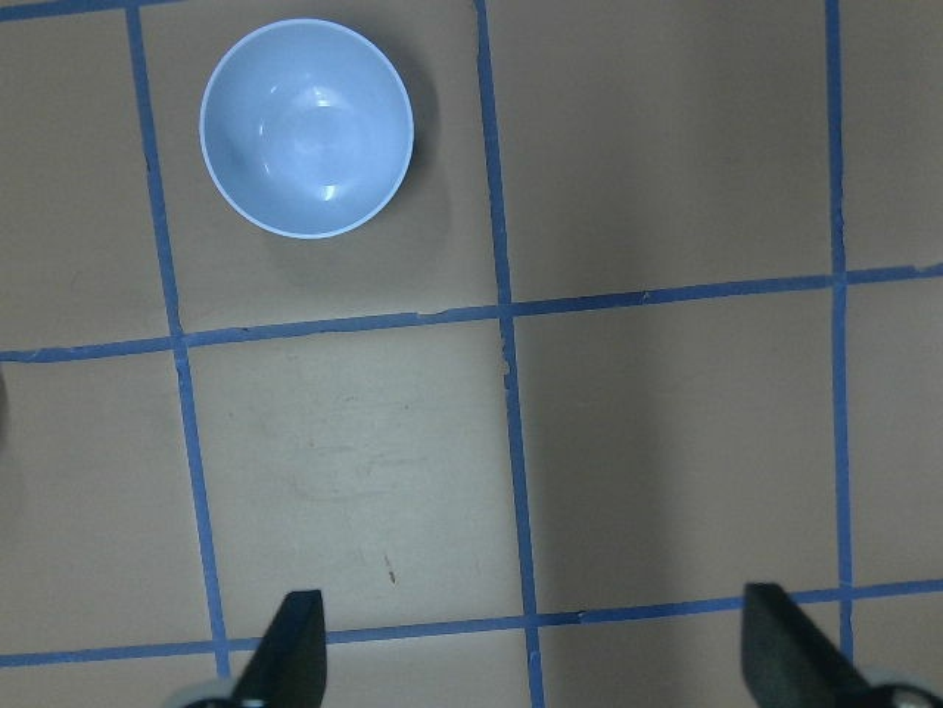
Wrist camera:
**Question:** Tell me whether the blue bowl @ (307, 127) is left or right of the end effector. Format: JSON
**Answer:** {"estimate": "left"}

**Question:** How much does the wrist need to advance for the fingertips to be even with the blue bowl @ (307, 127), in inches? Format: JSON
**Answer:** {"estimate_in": 13.1}

